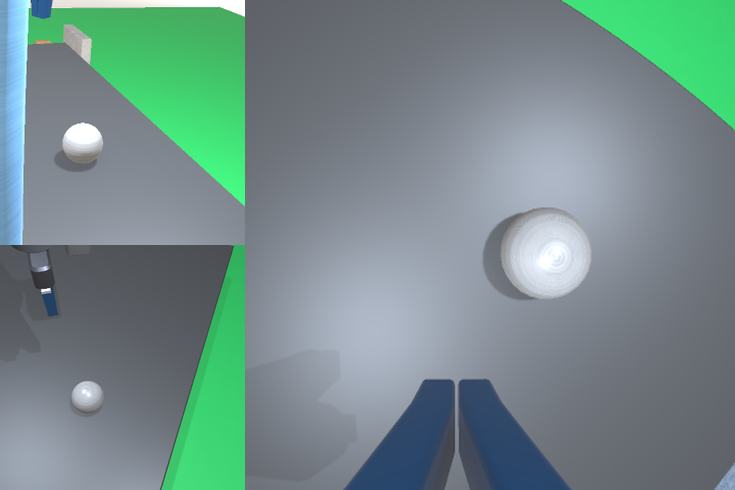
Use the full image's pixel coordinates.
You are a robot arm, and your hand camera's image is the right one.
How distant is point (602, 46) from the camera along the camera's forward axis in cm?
36.2

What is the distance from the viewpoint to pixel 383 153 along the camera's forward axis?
1.163 feet

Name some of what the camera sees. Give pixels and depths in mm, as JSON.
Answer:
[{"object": "ball", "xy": [546, 253], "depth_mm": 303}]

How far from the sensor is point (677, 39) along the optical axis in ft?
4.21

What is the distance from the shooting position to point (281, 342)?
0.36 m

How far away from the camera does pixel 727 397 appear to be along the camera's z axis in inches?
15.52

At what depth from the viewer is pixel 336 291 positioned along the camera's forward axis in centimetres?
35.9

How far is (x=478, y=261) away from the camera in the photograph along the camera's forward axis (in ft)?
1.20

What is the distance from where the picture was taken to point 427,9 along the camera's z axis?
349 millimetres

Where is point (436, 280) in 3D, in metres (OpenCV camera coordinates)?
(-0.043, 0.028, 0.365)
